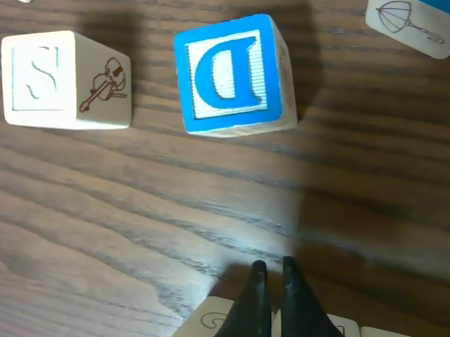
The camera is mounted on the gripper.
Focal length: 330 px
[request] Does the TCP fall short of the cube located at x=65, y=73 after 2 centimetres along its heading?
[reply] yes
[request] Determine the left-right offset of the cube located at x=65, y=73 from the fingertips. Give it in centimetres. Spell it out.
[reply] seven centimetres left
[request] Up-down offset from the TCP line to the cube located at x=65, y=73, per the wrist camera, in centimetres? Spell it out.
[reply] six centimetres up
